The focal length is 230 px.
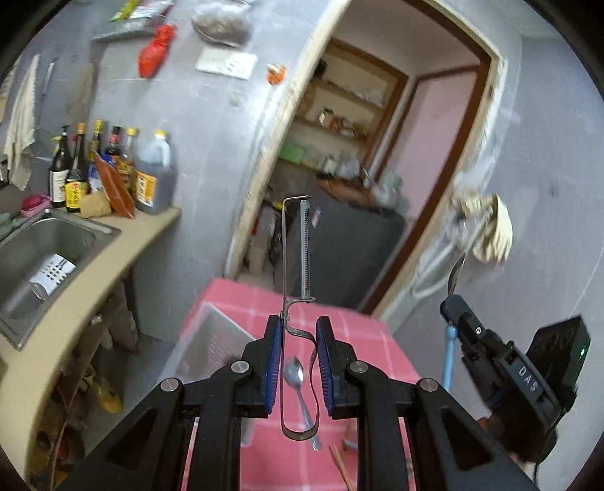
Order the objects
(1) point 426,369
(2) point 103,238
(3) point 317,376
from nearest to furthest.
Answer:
(3) point 317,376 < (2) point 103,238 < (1) point 426,369

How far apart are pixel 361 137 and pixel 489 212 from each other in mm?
1511

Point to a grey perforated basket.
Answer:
(211, 340)

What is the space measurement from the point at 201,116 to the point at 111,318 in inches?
29.64

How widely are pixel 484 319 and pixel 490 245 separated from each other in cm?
26.2

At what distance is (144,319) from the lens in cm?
93.7

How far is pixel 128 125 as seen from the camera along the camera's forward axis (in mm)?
519

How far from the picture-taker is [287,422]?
0.293 m

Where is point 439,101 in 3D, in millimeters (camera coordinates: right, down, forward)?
(940, -1070, 1050)

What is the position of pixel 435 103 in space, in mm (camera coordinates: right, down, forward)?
(932, -1080, 1094)

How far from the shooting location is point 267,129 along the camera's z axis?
61.0cm

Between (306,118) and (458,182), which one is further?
(306,118)

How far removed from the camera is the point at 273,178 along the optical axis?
1.947m

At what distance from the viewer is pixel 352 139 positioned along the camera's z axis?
1.807m

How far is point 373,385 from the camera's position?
7.0cm

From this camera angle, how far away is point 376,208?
1.229 meters

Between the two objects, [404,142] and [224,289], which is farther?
[404,142]

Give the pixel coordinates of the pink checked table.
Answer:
[381, 363]

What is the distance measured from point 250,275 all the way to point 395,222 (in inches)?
45.58

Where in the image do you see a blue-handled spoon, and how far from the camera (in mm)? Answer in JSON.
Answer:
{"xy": [451, 359], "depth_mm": 146}

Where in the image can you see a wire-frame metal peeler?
(296, 264)
